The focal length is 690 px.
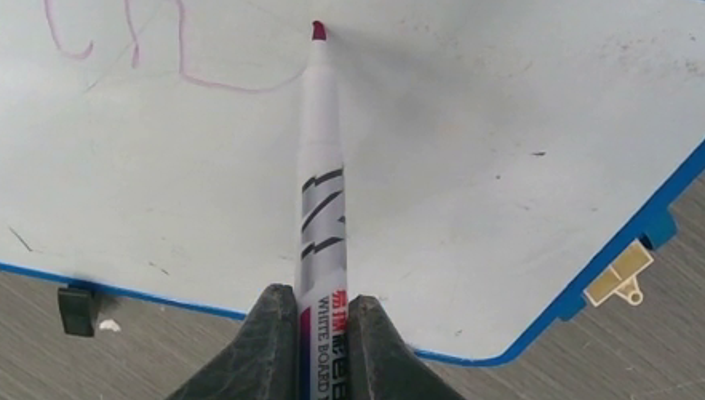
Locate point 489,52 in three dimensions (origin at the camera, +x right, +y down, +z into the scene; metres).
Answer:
(0.031, -0.034, 0.160)

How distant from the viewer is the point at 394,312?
10.93 inches

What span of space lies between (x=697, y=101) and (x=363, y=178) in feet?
0.30

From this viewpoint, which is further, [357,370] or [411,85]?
[411,85]

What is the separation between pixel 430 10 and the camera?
15.4cm

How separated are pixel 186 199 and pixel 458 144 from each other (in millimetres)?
99

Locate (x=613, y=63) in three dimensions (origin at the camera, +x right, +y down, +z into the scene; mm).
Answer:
(58, -30, 156)

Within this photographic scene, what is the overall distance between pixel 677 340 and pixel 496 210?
18.9 centimetres

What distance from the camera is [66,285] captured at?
0.33m

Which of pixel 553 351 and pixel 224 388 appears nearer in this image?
pixel 224 388

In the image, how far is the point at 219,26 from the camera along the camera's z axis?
168mm

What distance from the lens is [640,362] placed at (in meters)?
0.35

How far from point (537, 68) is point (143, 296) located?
0.705 ft

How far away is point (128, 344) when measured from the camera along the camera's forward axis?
0.33 m

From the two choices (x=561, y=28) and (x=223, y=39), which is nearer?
(x=561, y=28)

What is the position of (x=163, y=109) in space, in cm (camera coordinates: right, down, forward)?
(-5.4, -2.6, 19.8)

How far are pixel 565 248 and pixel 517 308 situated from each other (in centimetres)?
4.5

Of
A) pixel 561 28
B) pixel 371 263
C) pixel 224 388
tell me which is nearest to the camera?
pixel 224 388

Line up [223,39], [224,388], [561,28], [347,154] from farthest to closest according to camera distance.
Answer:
[347,154]
[223,39]
[561,28]
[224,388]

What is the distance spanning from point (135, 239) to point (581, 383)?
0.23 metres

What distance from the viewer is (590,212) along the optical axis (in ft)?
0.67

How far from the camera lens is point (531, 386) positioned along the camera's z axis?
34.5 centimetres

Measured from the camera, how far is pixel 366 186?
212 mm
